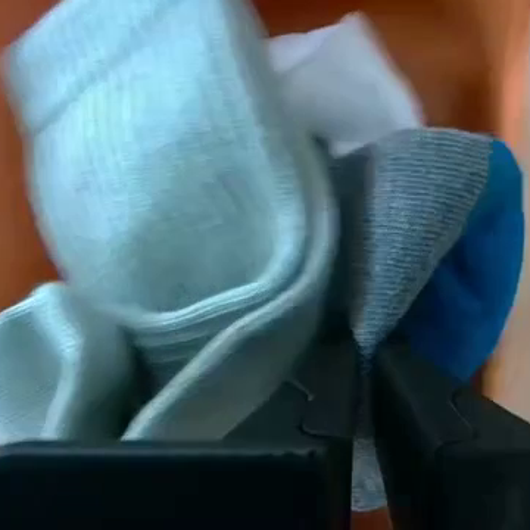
- Distance the end effector must still advance to draw even with the pale green sock @ column 171, row 221, in mm? Just the number.
= 6
- Homework: given the wrist camera view, must the robot's hand move up or down to point directly at the pale green sock @ column 171, row 221?
= up
- Left or right of the gripper: the pale green sock @ column 171, row 221?
= left
- what depth is the grey-and-blue sock @ column 436, row 252 at
(Unit: mm) Just the number.
= 99
